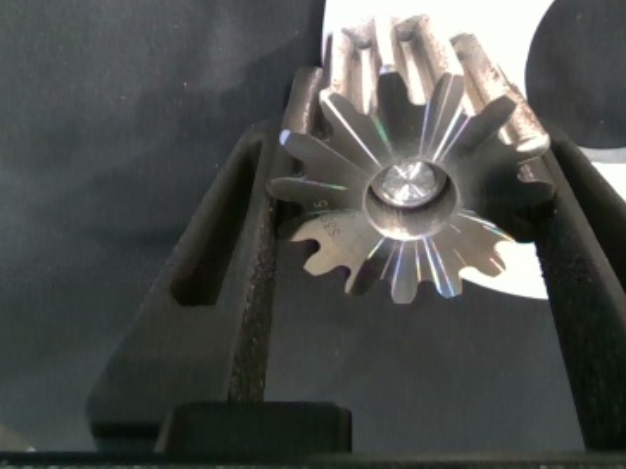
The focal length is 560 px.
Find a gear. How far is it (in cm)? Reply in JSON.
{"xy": [406, 185], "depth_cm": 10.5}
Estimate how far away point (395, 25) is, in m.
0.116
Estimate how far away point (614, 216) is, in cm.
9.3
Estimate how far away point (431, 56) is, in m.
0.097
